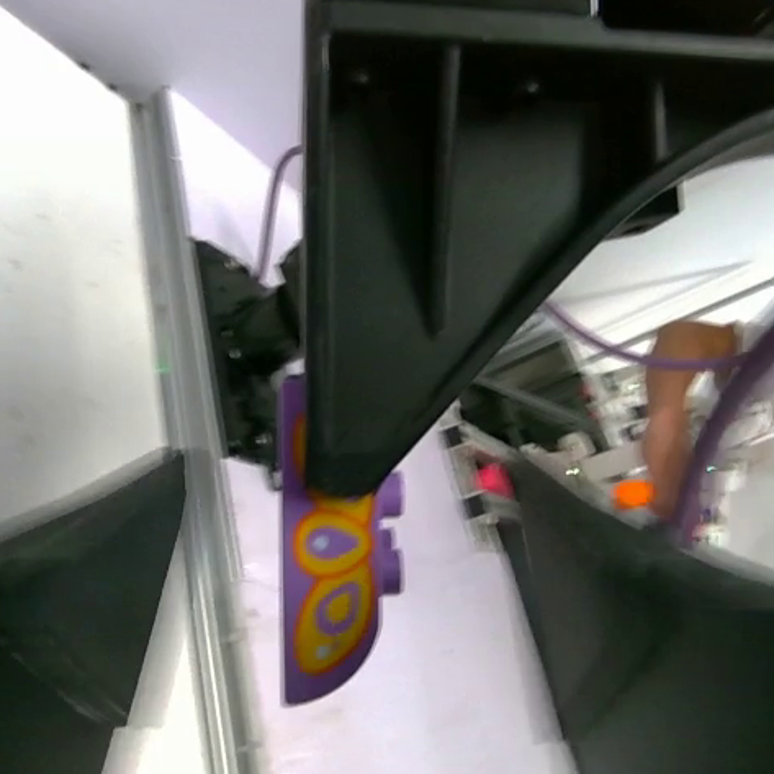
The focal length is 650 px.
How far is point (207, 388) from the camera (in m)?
0.483
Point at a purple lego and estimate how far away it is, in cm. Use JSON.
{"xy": [342, 563], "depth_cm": 12.3}
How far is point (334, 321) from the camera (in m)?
0.111
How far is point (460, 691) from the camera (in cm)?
64.7
